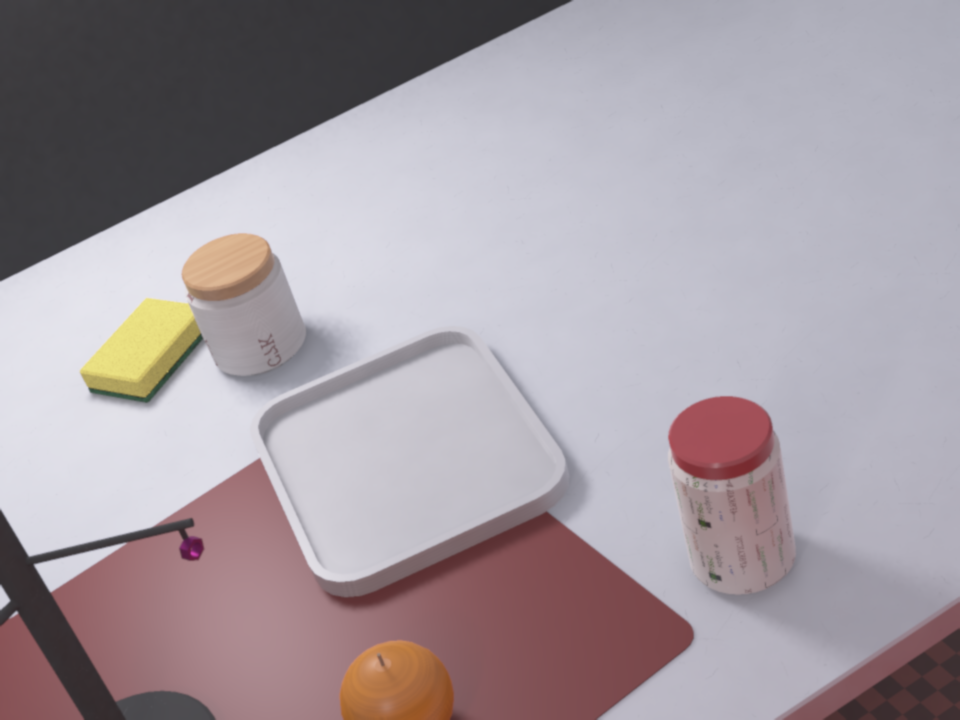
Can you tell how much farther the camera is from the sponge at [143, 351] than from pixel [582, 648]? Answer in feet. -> 1 foot
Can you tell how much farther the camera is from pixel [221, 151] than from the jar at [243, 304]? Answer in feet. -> 1 foot
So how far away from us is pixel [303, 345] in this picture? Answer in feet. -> 4 feet
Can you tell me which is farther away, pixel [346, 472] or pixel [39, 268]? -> pixel [39, 268]
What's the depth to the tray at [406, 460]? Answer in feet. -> 4 feet
